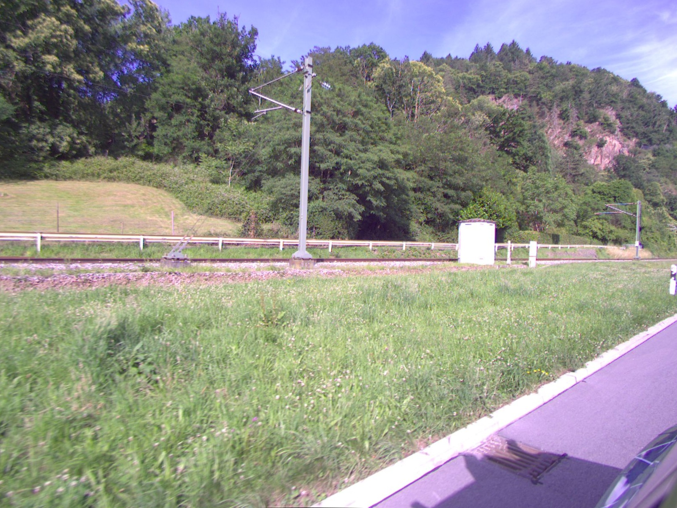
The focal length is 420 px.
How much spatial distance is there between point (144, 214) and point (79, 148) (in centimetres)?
1635

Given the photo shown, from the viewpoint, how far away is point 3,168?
3448cm

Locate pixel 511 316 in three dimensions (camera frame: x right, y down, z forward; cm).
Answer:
(330, 114, 830)

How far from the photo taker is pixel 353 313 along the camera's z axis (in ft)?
24.7

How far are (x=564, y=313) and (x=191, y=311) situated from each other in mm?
7115

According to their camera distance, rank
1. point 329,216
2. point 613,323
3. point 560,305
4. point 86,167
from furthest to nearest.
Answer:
1. point 86,167
2. point 329,216
3. point 560,305
4. point 613,323

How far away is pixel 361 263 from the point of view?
64.8 ft

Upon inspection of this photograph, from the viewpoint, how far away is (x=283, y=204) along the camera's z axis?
34232 millimetres

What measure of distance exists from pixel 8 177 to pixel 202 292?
3730cm

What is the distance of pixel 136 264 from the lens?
41.0 feet

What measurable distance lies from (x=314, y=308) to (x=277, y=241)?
17.4 metres

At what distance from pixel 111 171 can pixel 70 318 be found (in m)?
39.9

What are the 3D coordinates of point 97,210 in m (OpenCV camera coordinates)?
(-16.97, -2.93, 28.56)

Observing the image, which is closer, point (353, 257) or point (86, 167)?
point (353, 257)

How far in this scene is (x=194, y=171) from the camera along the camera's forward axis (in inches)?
1655

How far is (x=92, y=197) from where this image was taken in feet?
105

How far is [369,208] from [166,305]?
29230 mm

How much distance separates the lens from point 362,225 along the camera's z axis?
41.2 m

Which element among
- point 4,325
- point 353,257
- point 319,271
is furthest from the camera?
point 353,257

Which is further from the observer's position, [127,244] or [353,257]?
[353,257]

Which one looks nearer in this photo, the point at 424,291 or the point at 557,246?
the point at 424,291

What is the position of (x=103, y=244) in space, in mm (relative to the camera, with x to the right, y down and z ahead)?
(-10388, -412, 17930)

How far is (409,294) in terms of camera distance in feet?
28.9
